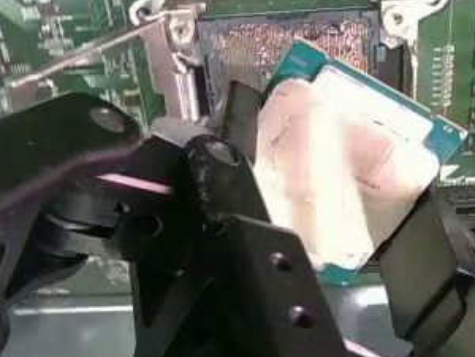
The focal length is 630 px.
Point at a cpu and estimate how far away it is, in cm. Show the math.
Position in the image: (345, 170)
Edge pixels: (259, 111), (409, 212)
Size in pixels = √((409 − 259)² + (212 − 111)²) = 181 px
True size ≈ 4.2 cm
Distance = focal length × true size ÷ size in pixels = 630 × 4.2 ÷ 181 = 14.6 cm
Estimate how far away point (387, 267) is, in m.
0.154
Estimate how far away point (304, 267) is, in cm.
9.2
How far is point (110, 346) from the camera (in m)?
0.248
